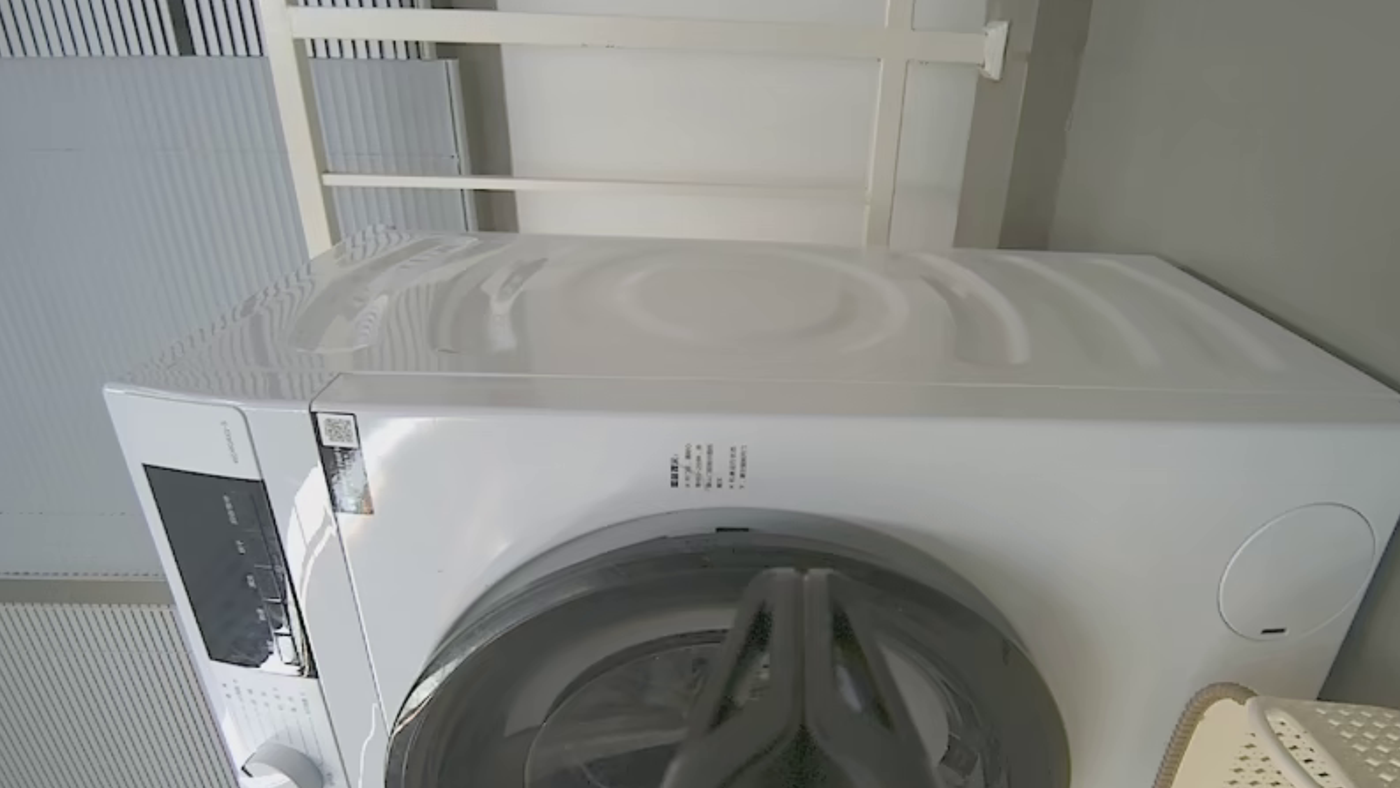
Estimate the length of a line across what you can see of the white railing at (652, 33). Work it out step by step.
Real size: about 85.3 cm
Endpoints: (261, 36), (1005, 31)
Apparent size = sqrt((1005 - 261)^2 + (36 - 31)^2) = 744 px
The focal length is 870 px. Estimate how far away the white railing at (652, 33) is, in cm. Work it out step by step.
Distance = focal length * real size / apparent size = 870 * 85.3 / 744 = 99.7 cm
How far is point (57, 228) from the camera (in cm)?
117.5
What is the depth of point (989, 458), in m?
0.482
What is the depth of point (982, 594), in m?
0.494
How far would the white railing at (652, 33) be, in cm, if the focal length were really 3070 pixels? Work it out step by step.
Distance = focal length * real size / apparent size = 3070 * 85.3 / 744 = 352.0 cm
